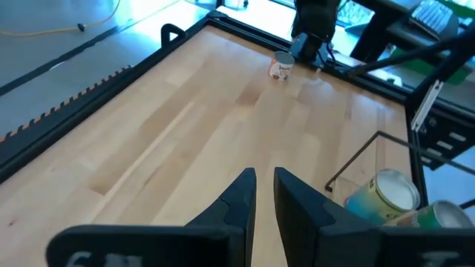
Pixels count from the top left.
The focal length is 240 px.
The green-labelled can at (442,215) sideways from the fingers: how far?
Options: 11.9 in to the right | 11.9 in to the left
11.9 in to the right
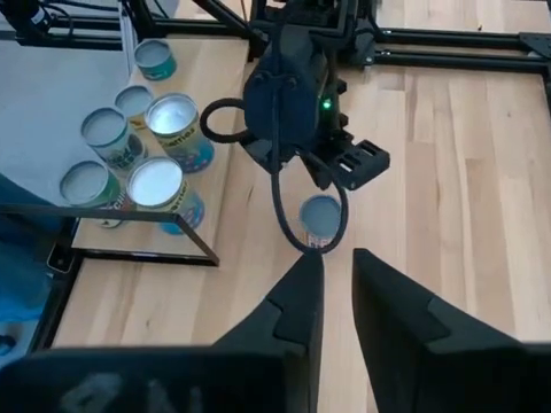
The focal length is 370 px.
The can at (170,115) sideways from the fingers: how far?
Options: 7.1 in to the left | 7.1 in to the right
7.1 in to the left
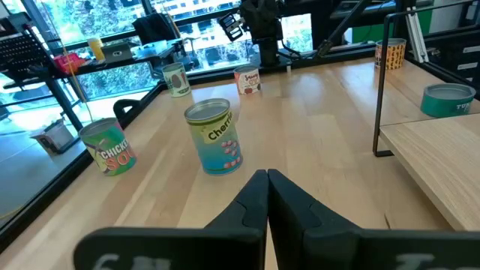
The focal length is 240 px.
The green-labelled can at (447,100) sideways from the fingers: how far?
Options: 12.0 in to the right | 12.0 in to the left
12.0 in to the right
